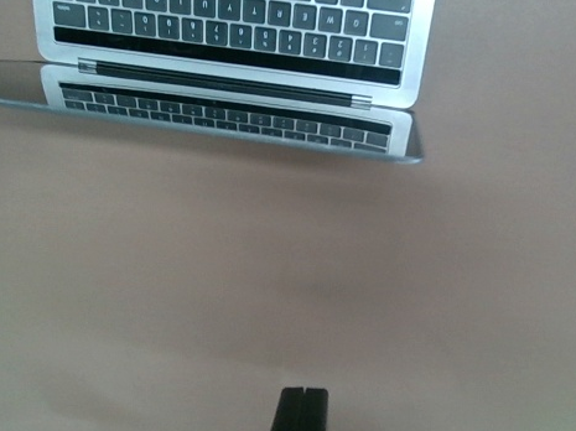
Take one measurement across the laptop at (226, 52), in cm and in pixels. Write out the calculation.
True size: about 30.2 cm
Edge pixels: (41, 52), (425, 52)
Size in the image = 425 - 41 = 384 px
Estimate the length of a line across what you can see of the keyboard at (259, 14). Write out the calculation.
True size: about 27.2 cm
Edge pixels: (53, 14), (410, 14)
Size in the image = 410 - 53 = 357 px
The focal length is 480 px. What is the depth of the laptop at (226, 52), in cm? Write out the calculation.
Depth = focal length * true size / size in the image = 480 * 30.2 / 384 = 37.8 cm
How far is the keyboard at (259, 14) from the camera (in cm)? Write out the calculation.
Depth = focal length * true size / size in the image = 480 * 27.2 / 357 = 36.6 cm
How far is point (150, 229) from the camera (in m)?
0.430
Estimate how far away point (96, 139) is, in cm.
40.5
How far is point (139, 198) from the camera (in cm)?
42.0
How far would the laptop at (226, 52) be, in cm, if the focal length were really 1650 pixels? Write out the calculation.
Depth = focal length * true size / size in the image = 1650 * 30.2 / 384 = 129.8 cm
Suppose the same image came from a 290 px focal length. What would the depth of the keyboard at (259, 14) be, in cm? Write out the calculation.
Depth = focal length * true size / size in the image = 290 * 27.2 / 357 = 22.1 cm
